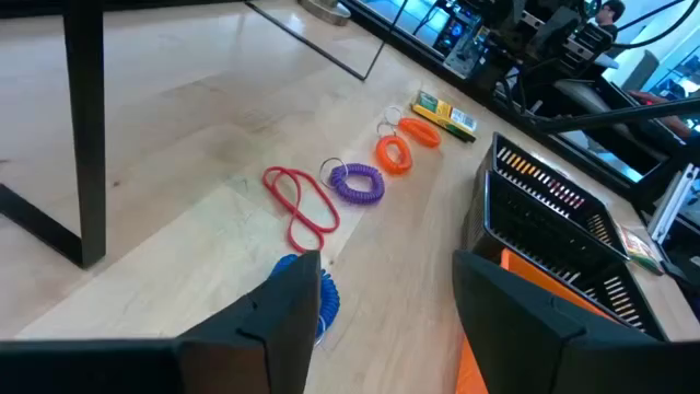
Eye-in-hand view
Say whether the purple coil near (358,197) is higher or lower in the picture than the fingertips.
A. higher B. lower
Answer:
A
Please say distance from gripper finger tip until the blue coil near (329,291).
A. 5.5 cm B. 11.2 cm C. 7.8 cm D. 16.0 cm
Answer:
B
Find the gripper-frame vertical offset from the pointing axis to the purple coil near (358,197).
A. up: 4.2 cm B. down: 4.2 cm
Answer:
B
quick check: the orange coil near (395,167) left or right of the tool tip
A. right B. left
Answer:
A
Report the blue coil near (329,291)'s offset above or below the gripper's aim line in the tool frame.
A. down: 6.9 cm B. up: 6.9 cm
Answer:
A
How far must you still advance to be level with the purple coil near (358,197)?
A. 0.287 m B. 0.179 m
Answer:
B
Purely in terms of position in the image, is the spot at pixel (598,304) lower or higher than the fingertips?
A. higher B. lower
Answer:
B
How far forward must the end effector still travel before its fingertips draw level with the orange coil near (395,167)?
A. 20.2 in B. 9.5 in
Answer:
B
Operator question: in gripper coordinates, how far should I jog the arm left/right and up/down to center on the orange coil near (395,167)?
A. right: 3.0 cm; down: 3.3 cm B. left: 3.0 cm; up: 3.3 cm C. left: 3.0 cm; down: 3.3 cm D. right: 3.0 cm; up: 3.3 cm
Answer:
A
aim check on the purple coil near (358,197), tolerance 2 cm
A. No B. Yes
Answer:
A
